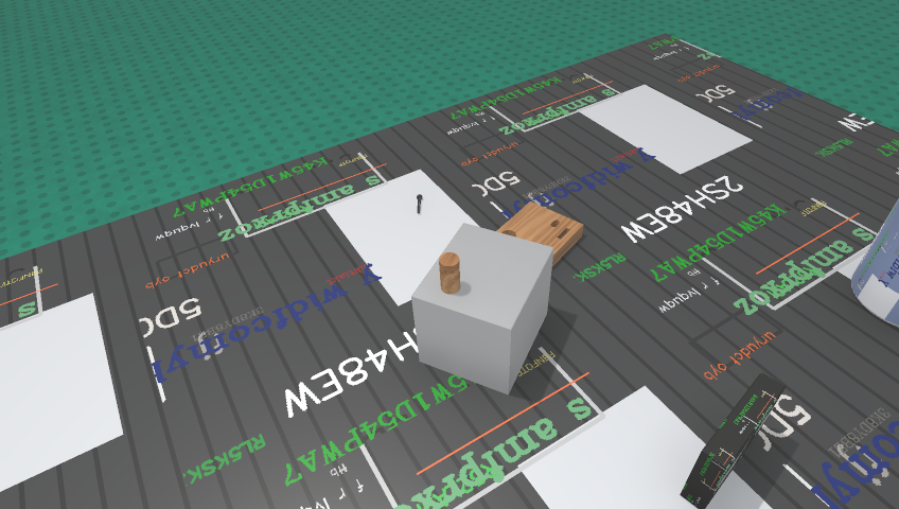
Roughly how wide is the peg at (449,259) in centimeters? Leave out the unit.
1.3
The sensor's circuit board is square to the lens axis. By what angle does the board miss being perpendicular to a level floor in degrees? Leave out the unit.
43
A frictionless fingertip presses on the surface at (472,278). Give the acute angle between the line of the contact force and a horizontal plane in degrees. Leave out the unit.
90
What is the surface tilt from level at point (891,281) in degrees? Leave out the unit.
90
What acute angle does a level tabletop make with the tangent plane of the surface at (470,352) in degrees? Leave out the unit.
90
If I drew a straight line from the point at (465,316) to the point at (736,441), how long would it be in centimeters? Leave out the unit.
16.7
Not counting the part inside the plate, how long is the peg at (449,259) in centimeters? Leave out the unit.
2.6
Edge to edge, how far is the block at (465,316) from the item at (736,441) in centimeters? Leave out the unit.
12.2
